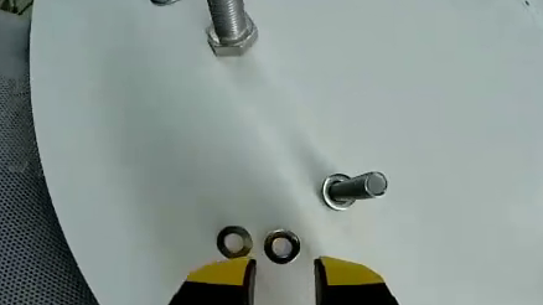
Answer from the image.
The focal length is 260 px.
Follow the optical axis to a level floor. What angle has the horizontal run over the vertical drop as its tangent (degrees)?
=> 11°.
